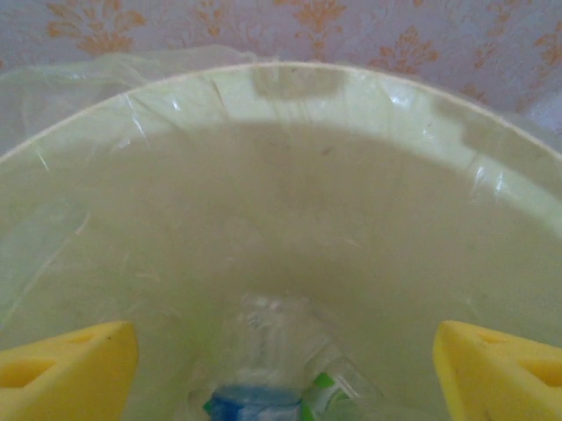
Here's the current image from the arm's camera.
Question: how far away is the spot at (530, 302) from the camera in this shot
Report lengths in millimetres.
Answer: 150 mm

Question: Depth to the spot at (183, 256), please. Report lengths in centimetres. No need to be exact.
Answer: 23 cm

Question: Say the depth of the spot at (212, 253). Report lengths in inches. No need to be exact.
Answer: 10 in

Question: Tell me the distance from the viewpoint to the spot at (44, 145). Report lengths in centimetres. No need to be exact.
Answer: 14 cm

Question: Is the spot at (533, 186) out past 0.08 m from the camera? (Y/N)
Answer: Y

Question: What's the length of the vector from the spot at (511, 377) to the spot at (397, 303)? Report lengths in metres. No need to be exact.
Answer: 0.19 m

